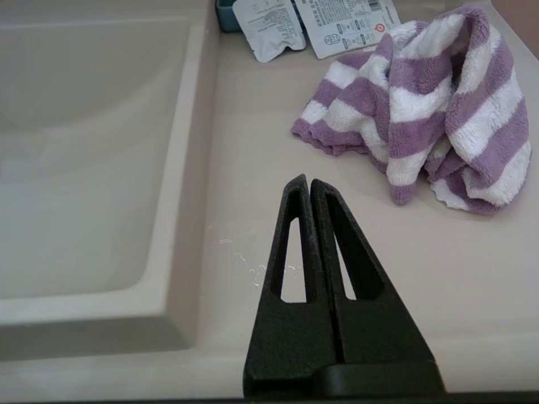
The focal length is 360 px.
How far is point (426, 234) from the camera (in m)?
0.28
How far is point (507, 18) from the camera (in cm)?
50.9
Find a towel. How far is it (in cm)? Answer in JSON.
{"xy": [419, 106], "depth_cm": 26.4}
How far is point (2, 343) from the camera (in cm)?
22.7
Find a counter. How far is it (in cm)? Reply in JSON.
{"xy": [487, 281], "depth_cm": 25.8}
